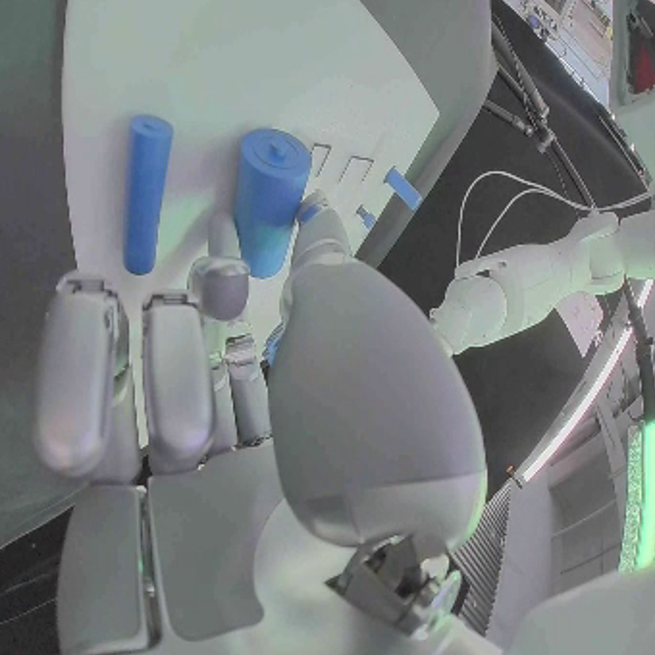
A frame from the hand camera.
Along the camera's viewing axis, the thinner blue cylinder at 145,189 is 6.4 cm out.
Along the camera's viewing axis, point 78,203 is 5.6 cm out.
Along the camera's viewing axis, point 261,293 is 22.5 cm out.
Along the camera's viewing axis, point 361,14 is 9.3 cm out.
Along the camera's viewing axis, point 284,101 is 10.1 cm out.
